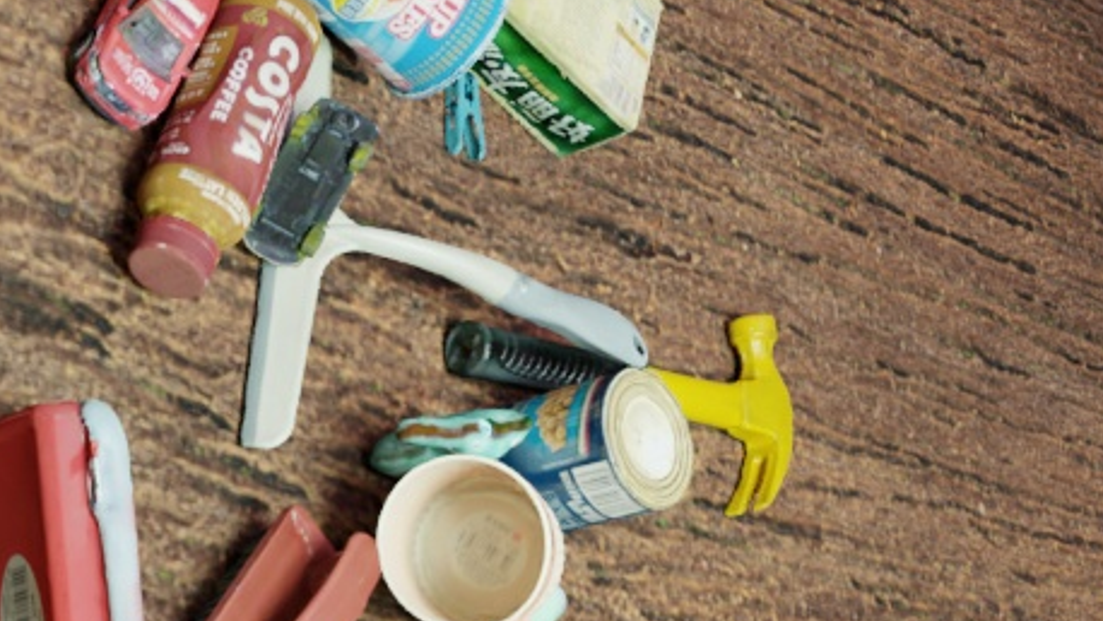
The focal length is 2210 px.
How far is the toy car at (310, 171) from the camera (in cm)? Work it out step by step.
Endpoints: (351, 106), (262, 260)
True size ≈ 9.0 cm
Size in the image = sqrt((351 - 262)^2 + (260 - 106)^2) = 178 px
Depth = focal length * true size / size in the image = 2210 * 9.0 / 178 = 111.7 cm
